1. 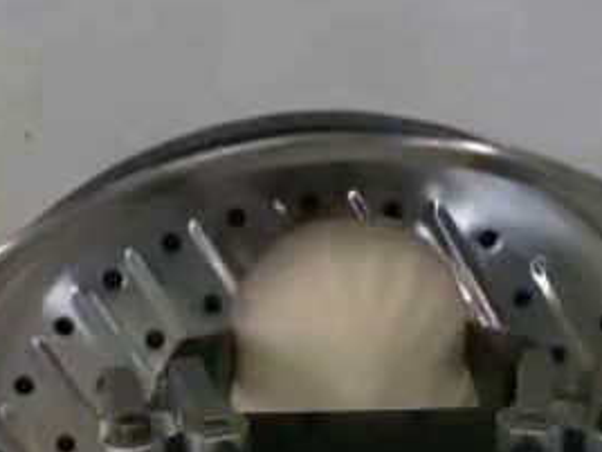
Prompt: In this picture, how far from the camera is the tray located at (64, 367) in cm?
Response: 25

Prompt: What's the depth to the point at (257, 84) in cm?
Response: 39

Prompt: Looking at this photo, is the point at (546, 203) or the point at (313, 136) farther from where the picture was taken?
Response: point at (546, 203)

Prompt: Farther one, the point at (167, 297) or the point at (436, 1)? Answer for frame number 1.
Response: point at (436, 1)

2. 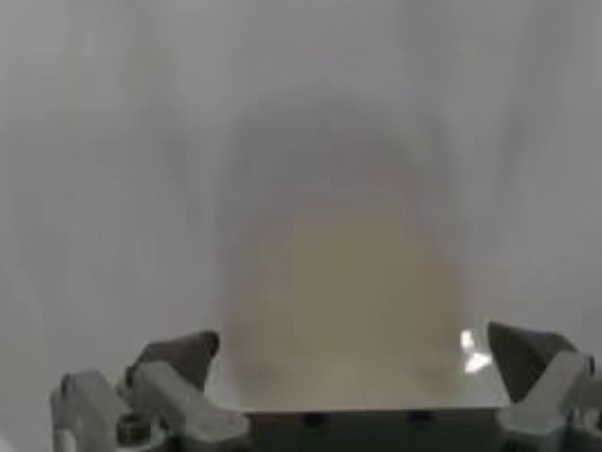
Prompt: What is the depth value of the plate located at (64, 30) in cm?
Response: 26

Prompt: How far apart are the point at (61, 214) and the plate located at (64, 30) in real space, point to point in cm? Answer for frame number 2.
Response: 6

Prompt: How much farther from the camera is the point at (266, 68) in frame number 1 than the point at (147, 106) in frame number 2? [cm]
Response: 12

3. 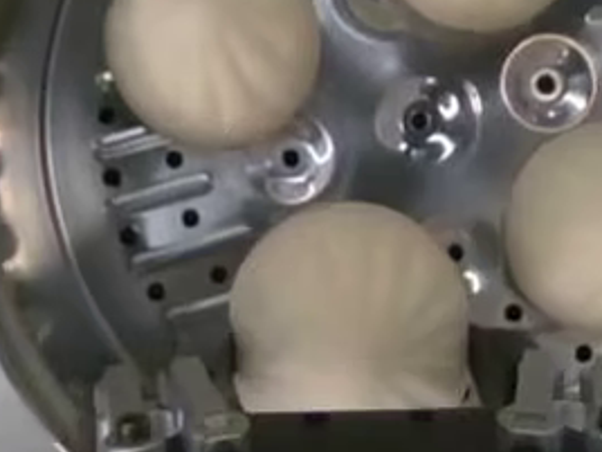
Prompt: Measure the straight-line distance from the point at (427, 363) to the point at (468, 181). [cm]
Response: 8

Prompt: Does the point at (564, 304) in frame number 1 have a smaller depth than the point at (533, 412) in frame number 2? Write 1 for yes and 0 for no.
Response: 0

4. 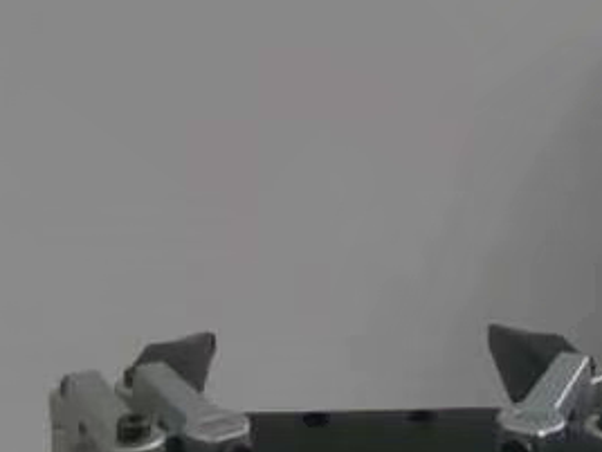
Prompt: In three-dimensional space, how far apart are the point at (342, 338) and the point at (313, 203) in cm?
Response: 11

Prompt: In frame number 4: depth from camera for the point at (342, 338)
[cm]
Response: 60

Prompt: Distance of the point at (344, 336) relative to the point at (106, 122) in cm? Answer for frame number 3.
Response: 13

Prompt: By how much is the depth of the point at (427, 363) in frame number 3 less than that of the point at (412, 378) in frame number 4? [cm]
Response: 38

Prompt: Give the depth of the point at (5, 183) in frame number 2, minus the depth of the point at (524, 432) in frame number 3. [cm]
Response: 11

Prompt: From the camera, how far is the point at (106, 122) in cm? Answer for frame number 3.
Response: 28

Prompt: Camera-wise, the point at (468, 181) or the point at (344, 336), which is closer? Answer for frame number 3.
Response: point at (344, 336)

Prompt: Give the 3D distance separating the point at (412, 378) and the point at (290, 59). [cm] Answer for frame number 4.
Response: 28

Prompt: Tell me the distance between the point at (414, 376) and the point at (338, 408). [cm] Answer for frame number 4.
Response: 7

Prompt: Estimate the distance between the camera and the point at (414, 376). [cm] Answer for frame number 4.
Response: 61

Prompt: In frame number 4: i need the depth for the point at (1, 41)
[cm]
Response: 55

